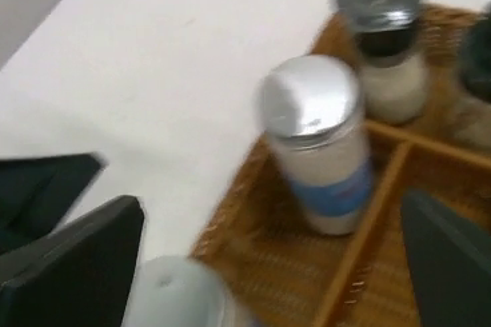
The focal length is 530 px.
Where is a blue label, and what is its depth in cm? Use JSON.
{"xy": [334, 199], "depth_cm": 35.0}
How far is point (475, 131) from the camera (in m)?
0.376
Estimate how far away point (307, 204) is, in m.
0.364
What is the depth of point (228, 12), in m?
0.582
